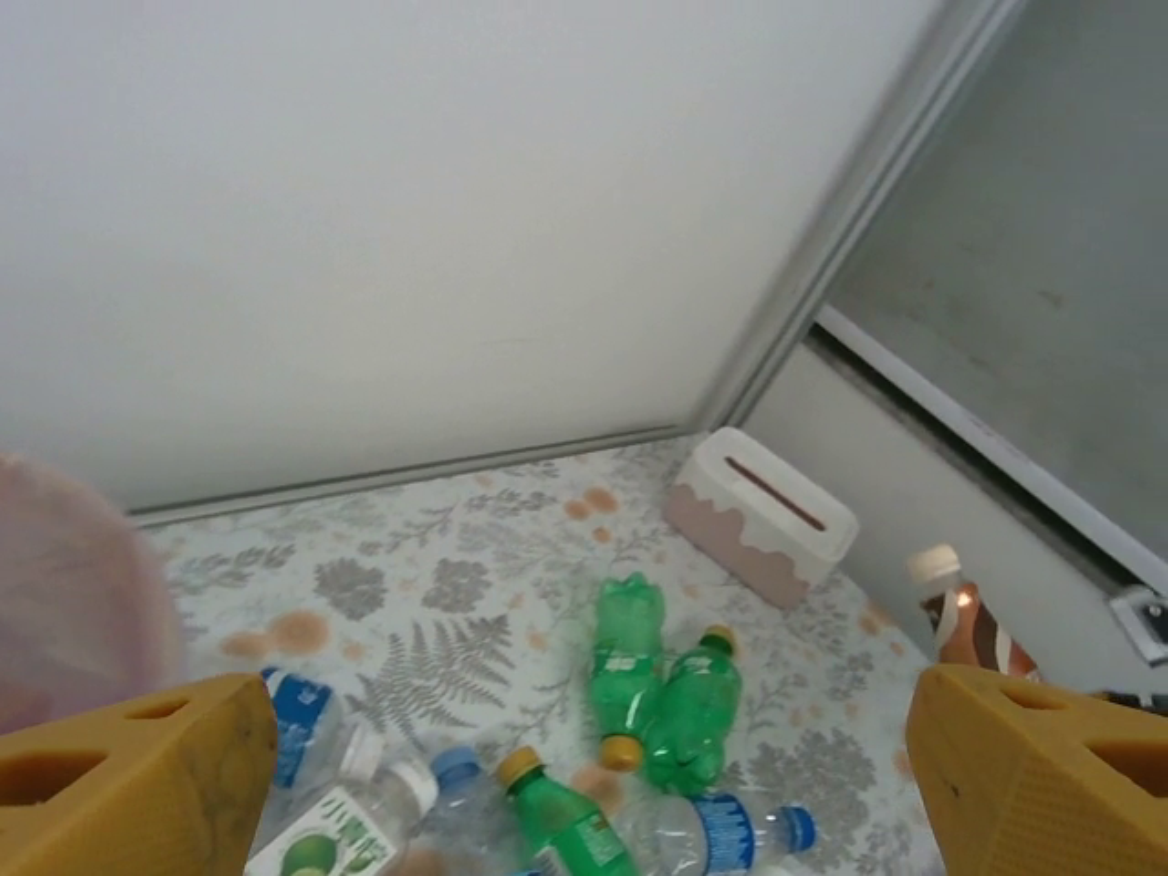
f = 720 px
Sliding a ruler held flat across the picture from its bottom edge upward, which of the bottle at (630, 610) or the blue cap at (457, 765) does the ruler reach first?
the blue cap

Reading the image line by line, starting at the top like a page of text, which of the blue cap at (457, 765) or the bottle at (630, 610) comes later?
the blue cap

